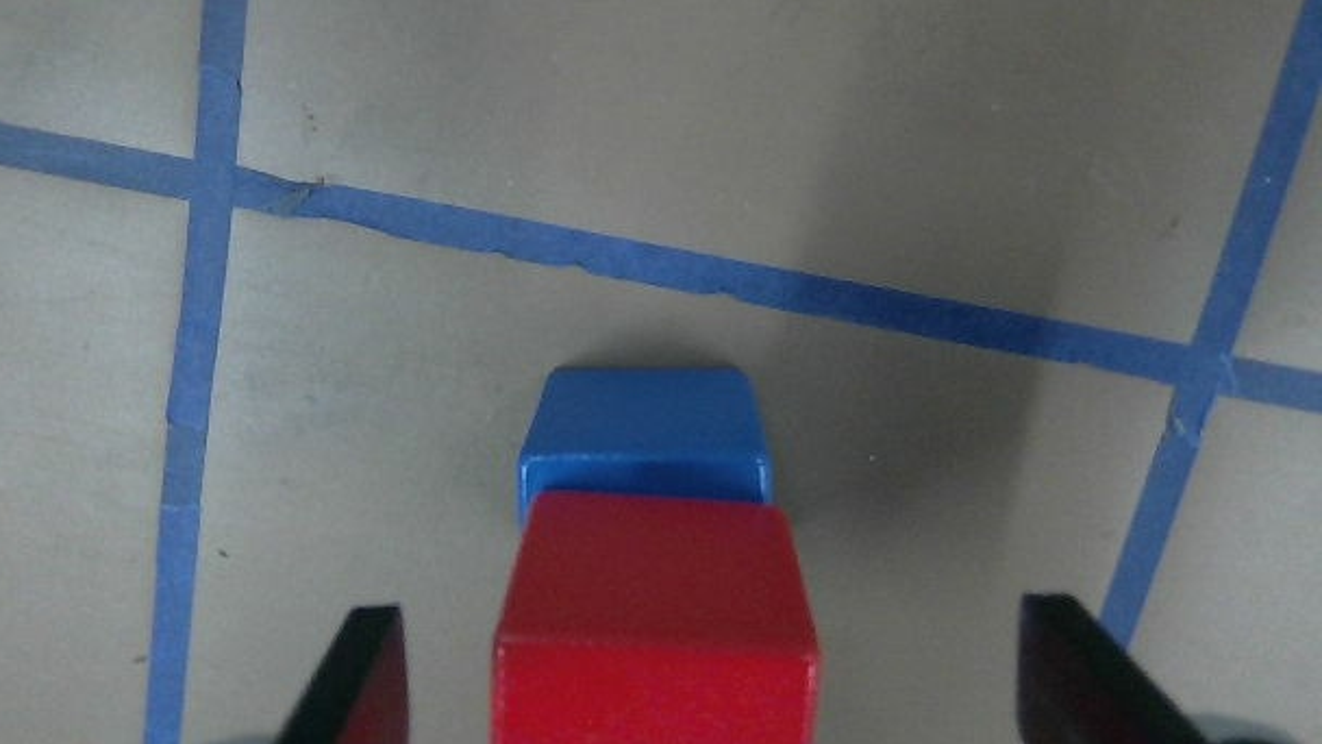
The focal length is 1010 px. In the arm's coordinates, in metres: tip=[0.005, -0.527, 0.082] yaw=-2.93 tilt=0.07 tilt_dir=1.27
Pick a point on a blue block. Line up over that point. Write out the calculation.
Blue block: pixel (629, 431)
Spot straight below the gripper: (705, 623)
Error right in the image ≈ -0.013 m
Error up in the image ≈ 0.015 m
Image right, in the arm's axes = (cos(yaw), sin(yaw)) = (cos(-2.93), sin(-2.93)) = (-0.978, -0.210)
Image up, in the arm's axes = (-sin(yaw), cos(yaw)) = (0.210, -0.978)
Move = error right · image right + error up · image up = -0.013 · (-0.978, -0.210) + 0.015 · (0.210, -0.978) = (0.016, -0.012) m
New position = tip + move = (0.005, -0.527) + (0.016, -0.012) = (0.021, -0.539) m
Length of the move = √(0.016² + (-0.012)²) = 0.02000 m
Already lined up (within 0.02 m)? 0.02000 ≥ 0.02, so no
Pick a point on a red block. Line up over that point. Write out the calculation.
Red block: pixel (657, 649)
Spot straight below the gripper: (705, 623)
Error right in the image ≈ -0.007 m
Error up in the image ≈ 0.001 m
Image right, in the arm's axes = (cos(yaw), sin(yaw)) = (cos(-2.93), sin(-2.93)) = (-0.978, -0.210)
Image up, in the arm's axes = (-sin(yaw), cos(yaw)) = (0.210, -0.978)
Move = error right · image right + error up · image up = -0.007 · (-0.978, -0.210) + 0.001 · (0.210, -0.978) = (0.007, 0.000) m
New position = tip + move = (0.005, -0.527) + (0.007, 0.000) = (0.012, -0.527) m
Length of the move = √(0.007² + 0.000²) = 0.007 m
Already lined up (within 0.02 m)? 0.007 < 0.02, so yes
